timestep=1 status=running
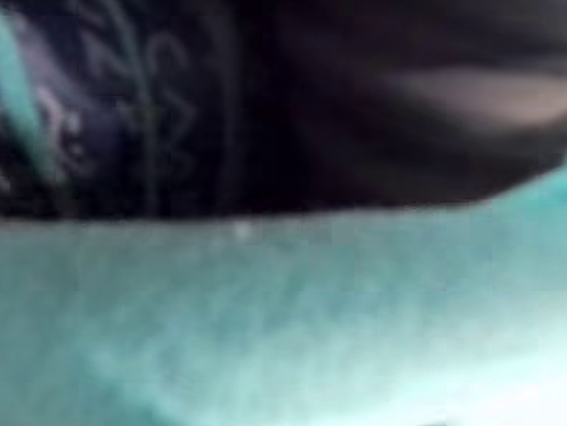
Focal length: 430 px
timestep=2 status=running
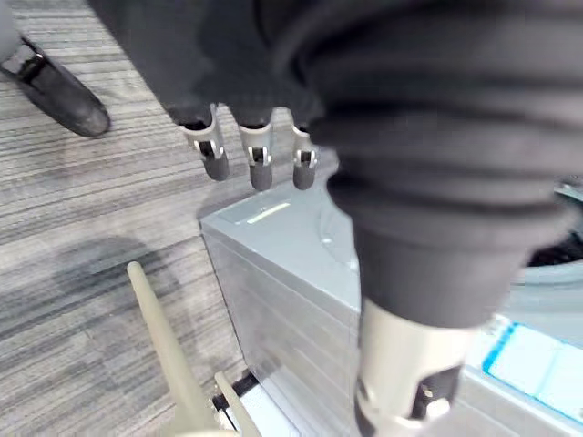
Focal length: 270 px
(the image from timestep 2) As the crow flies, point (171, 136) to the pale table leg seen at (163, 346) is 38.2 centimeters.
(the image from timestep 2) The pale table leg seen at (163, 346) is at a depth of 33.8 centimeters.
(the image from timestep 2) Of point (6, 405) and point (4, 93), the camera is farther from point (6, 405).
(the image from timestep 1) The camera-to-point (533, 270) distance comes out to 6.4 centimeters.
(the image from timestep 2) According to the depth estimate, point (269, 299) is 46.2 centimeters from the camera.
